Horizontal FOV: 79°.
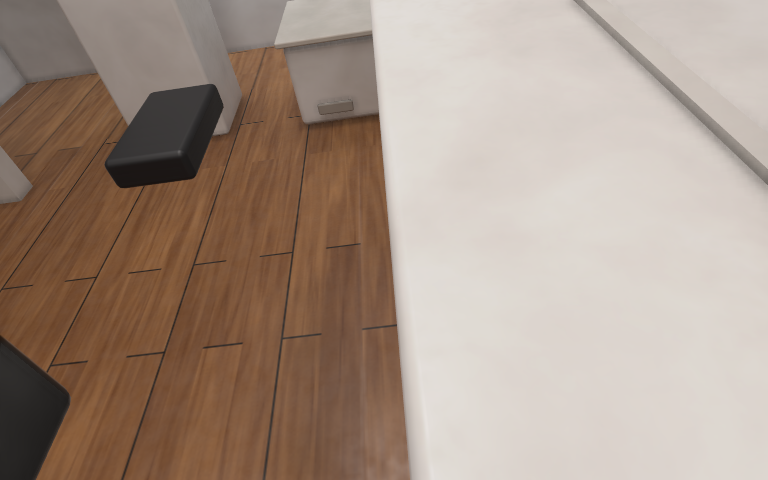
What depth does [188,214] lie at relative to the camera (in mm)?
2043

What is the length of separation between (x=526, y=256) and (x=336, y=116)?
81.51 inches

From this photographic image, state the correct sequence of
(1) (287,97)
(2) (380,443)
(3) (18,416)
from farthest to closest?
(1) (287,97) → (2) (380,443) → (3) (18,416)

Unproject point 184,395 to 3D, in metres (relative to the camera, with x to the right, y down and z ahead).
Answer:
(-0.596, 0.465, 1.404)

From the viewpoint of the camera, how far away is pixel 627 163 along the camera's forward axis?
58.6 centimetres

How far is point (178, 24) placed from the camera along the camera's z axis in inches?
82.58

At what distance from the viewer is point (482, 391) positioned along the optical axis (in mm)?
397

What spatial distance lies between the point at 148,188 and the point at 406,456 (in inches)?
69.14

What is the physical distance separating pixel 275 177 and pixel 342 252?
62.9 centimetres

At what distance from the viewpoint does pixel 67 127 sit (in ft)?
9.236

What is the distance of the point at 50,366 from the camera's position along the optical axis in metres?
1.546

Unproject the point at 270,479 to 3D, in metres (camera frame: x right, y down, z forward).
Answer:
(-0.289, 0.611, 1.198)

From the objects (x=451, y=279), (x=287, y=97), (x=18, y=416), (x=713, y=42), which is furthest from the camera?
(x=287, y=97)

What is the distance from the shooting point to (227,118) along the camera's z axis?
2.493 meters

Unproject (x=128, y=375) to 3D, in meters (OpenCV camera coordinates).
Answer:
(-0.806, 0.427, 1.481)

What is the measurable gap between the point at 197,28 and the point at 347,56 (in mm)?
734

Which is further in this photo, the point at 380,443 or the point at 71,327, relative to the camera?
the point at 71,327

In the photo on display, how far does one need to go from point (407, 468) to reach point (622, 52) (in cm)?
102.6

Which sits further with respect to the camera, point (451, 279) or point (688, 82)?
point (688, 82)

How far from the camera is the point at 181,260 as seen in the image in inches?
72.28

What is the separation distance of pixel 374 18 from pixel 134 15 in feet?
5.039

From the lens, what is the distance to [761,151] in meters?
0.547
